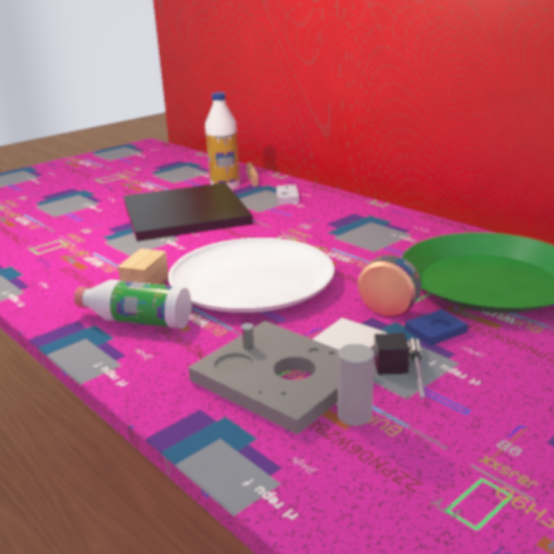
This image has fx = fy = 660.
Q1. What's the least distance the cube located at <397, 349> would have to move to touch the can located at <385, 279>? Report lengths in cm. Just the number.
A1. 9

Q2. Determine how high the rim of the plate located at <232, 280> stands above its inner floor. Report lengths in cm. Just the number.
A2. 2

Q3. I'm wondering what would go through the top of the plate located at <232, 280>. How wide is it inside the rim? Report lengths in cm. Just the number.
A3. 25

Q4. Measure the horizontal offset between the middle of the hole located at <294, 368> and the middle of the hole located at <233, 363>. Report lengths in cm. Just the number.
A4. 8

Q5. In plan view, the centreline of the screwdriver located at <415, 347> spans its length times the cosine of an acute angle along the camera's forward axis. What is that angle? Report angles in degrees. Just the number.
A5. 7

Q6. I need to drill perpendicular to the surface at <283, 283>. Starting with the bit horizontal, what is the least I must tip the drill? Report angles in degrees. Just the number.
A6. 90

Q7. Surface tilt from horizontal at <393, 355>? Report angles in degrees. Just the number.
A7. 88

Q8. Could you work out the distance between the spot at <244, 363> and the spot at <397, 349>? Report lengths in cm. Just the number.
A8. 19

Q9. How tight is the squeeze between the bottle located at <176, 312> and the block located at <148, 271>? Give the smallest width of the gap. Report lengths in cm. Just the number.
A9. 5

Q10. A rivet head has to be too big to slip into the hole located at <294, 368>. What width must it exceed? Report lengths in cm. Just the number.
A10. 5

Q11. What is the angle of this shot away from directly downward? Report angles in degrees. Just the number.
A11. 65

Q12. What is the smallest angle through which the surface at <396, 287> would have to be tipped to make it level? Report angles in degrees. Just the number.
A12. 90

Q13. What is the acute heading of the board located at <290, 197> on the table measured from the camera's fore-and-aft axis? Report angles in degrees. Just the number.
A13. 2

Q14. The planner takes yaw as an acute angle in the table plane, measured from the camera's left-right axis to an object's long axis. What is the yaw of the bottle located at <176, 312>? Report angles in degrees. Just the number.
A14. 16

